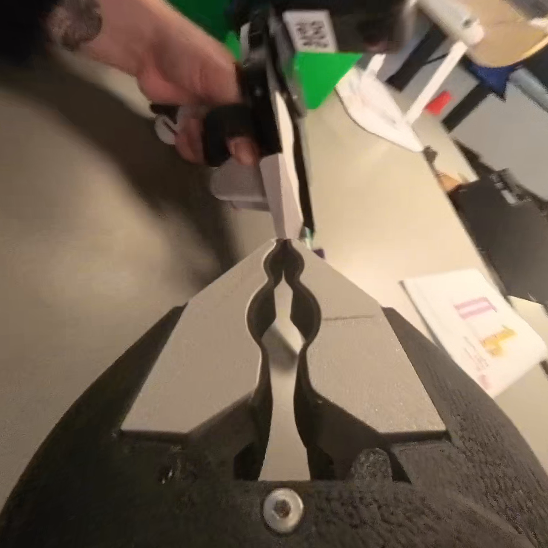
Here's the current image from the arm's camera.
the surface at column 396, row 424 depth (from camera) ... 0.065 metres
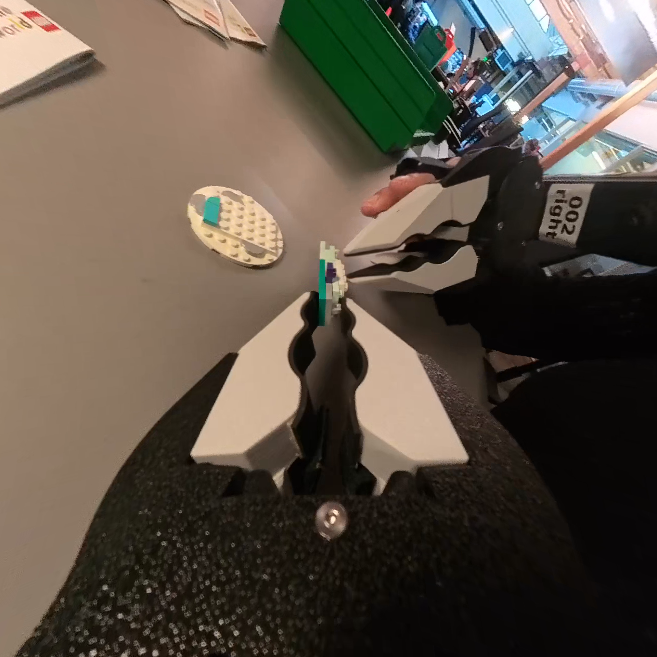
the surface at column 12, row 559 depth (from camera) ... 0.077 metres
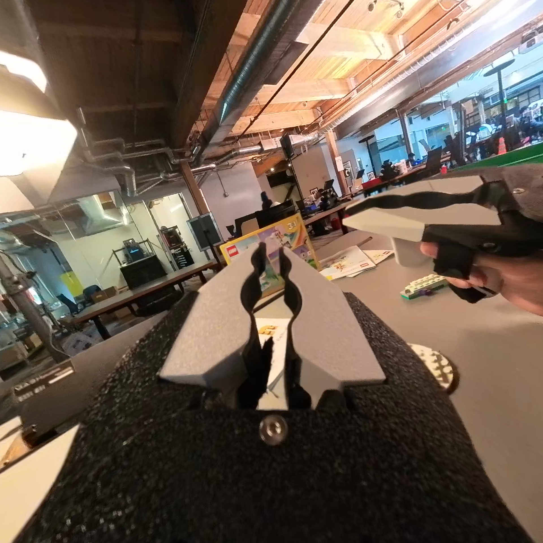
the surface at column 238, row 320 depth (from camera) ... 0.082 metres
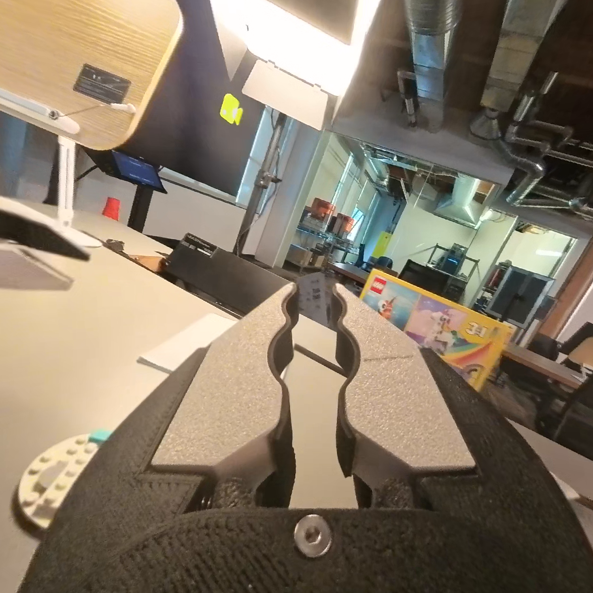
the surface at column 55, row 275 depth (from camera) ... 0.164 metres
